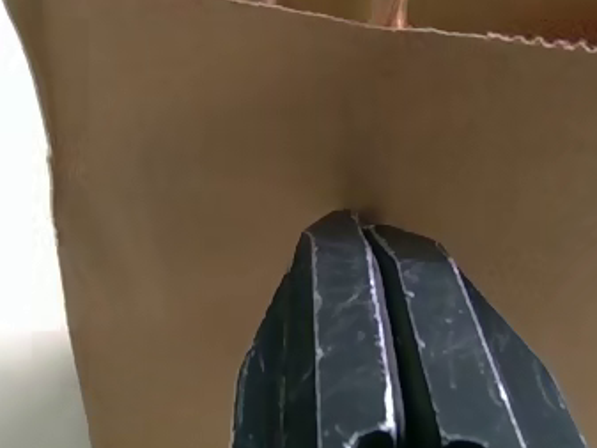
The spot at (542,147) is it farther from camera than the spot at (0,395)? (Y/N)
N

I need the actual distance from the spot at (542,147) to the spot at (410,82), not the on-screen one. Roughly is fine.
2 centimetres

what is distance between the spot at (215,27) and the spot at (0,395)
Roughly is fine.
16 centimetres

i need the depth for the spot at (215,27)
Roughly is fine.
10 centimetres

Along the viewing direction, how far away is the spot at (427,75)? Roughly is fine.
9 centimetres

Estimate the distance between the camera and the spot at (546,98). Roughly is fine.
9 centimetres

